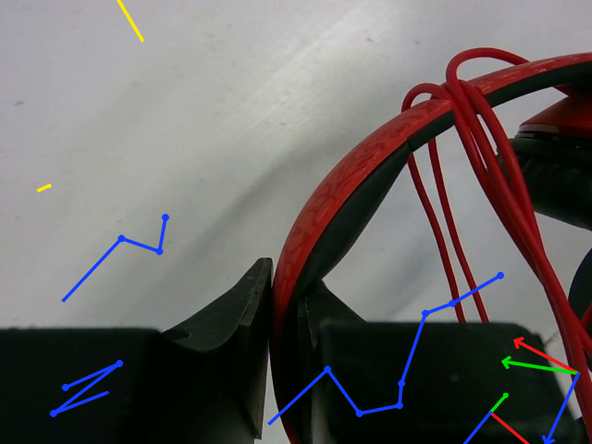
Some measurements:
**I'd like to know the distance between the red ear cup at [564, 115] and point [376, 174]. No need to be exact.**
8 cm.

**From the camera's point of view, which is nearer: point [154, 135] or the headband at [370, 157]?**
The headband at [370, 157].

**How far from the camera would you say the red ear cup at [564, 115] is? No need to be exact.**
13 cm.

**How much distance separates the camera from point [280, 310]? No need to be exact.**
10 cm.

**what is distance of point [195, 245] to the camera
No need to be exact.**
31 cm.

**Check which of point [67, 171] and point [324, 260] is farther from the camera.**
Point [67, 171].

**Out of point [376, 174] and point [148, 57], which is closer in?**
Point [376, 174].

